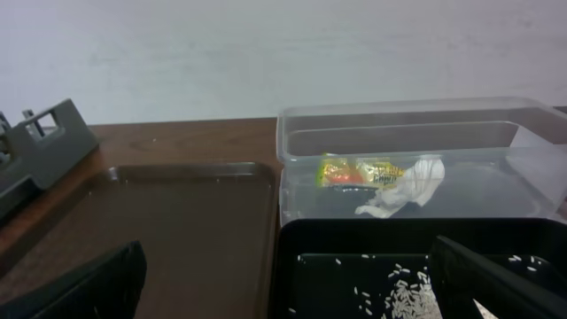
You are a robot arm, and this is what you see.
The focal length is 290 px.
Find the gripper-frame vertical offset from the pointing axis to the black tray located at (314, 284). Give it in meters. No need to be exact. 0.15 meters down
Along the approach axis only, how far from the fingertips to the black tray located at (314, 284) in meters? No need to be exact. 0.12 meters
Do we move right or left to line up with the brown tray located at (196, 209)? Left
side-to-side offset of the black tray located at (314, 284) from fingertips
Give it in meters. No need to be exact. 0.03 meters to the right
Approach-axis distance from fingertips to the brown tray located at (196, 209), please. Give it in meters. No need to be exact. 0.24 meters
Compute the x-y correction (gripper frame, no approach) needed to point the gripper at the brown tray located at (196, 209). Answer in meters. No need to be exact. 0.11 meters to the left / 0.15 meters down
